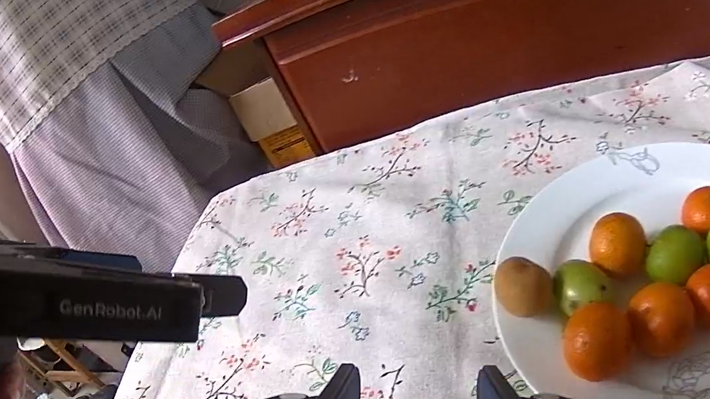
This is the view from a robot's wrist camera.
### Roughly how far is the green fruit seen at (581, 285) from the orange seen at (599, 337) in the actual scene, in inches?
1.4 inches

### Find the distance between the brown fruit seen at (523, 291) and the camera. Give it in inches.
8.6 inches

### the brown fruit seen at (523, 291) how wide
Give it in inches.
1.1 inches

